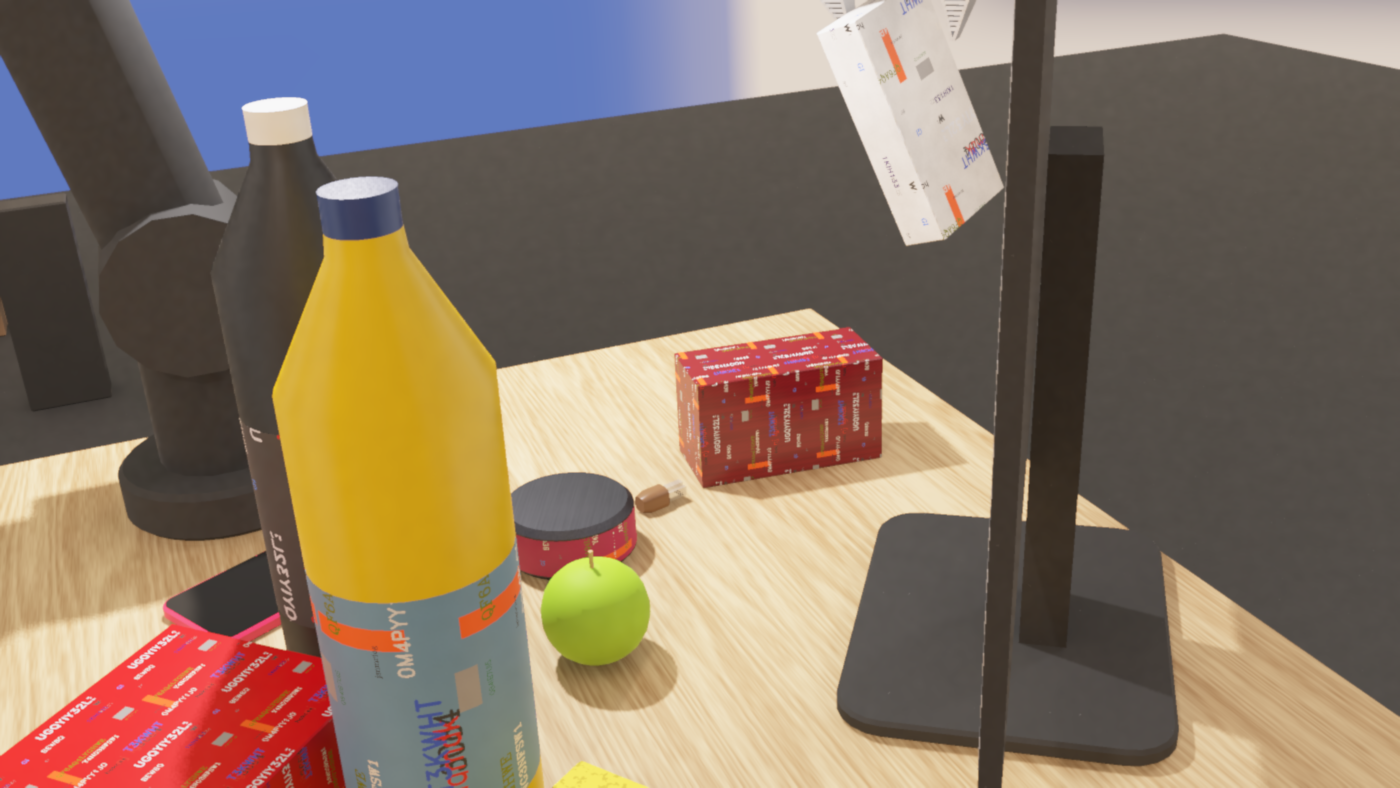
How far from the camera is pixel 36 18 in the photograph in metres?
0.783

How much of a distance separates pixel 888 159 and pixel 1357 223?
324.3 cm

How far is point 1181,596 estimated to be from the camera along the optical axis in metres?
0.800

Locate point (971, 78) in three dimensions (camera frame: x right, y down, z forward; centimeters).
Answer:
(113.2, -131.6, 575.7)

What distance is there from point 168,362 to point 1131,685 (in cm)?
60.0

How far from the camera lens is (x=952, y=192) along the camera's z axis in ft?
3.491

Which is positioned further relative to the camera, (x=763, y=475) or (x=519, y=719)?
(x=763, y=475)

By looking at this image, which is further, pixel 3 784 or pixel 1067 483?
pixel 1067 483

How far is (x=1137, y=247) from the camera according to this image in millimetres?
3710

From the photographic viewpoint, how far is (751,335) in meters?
1.198

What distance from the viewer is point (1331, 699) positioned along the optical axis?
0.708m

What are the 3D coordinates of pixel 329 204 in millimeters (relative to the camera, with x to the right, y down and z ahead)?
(-137, -70, 509)

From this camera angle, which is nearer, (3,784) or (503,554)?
(503,554)

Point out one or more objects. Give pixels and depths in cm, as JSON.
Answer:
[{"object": "plug", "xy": [659, 496], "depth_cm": 91.5}, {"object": "bottle", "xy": [405, 514], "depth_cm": 52.9}]

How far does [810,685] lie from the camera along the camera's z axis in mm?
739

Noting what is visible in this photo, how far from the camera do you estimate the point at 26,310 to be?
9.687ft

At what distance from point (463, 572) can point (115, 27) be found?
0.459 metres

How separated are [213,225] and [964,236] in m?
3.208
